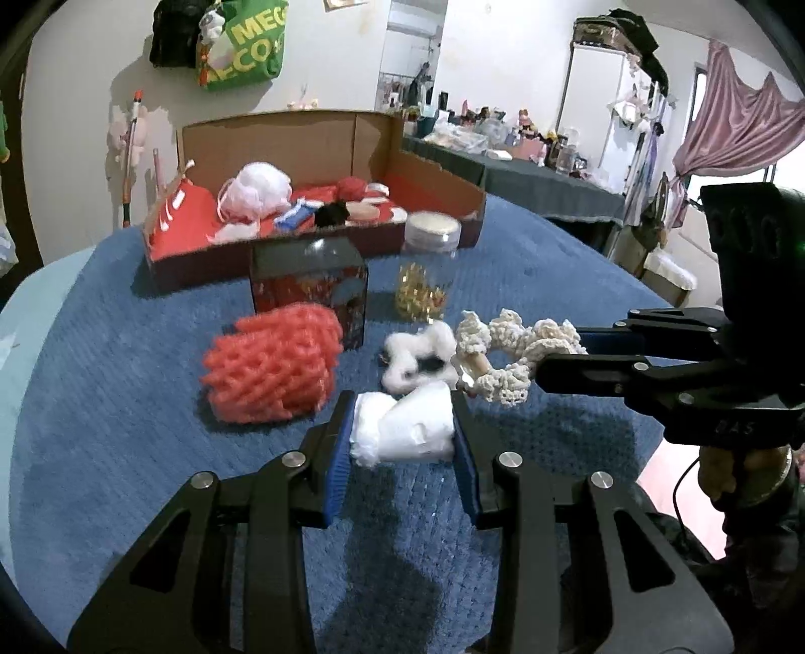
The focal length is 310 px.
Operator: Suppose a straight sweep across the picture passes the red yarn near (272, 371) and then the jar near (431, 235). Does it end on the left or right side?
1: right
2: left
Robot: 1: right
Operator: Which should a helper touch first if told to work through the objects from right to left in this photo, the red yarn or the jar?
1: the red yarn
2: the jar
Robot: 2: the jar
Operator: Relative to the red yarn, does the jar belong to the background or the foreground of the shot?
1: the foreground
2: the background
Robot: 2: the background
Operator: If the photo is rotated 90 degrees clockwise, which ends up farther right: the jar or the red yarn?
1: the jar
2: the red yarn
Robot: 1: the jar
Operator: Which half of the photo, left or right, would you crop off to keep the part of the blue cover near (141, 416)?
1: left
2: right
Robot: 2: right
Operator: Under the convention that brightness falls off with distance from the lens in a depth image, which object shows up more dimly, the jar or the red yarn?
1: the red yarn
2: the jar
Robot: 2: the jar
